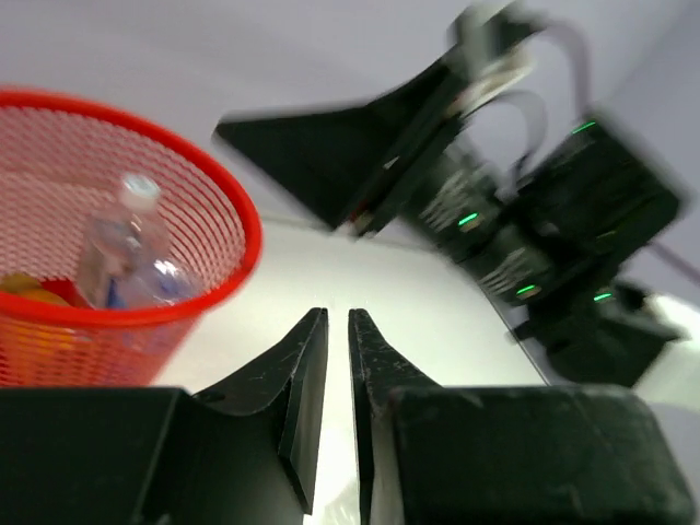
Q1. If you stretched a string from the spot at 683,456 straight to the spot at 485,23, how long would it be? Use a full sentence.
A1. The spot at 683,456 and the spot at 485,23 are 0.823 m apart.

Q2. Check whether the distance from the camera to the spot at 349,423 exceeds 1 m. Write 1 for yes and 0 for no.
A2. 0

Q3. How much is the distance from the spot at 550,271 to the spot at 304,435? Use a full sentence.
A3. The vector from the spot at 550,271 to the spot at 304,435 has a length of 0.199 m.

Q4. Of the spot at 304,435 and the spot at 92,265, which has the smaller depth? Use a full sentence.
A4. Between the spot at 304,435 and the spot at 92,265, the lens is nearest to the spot at 304,435.

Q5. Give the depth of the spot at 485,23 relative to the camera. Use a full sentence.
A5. Seen from the camera, the spot at 485,23 lies at a depth of 0.229 m.

